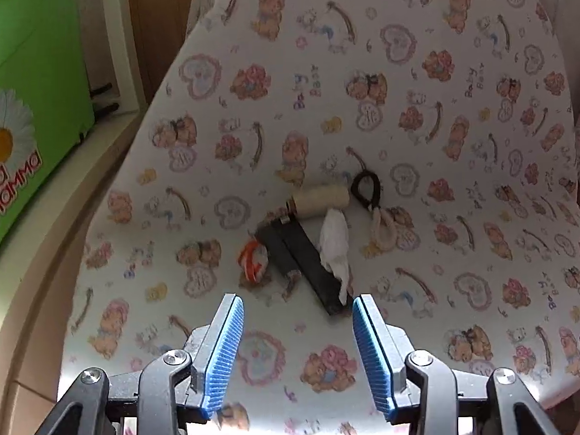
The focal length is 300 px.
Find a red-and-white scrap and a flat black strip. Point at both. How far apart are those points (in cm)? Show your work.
Red-and-white scrap: at (253, 262), depth ≈ 19.9 cm
Flat black strip: at (306, 262), depth ≈ 21.5 cm
Offset across the image ≈ 3.7 cm
Depth offset = 21.5 - 19.9 = 1.6 cm
Distance = √(offset across the image² + depth offset²) = √(3.7² + 1.6²) = 4.0 cm
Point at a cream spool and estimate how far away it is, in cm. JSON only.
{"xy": [320, 201], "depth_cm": 24.5}
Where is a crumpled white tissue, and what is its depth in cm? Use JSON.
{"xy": [336, 244], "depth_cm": 19.1}
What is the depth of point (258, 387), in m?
0.154
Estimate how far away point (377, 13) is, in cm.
19.2
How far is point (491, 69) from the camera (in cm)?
21.8
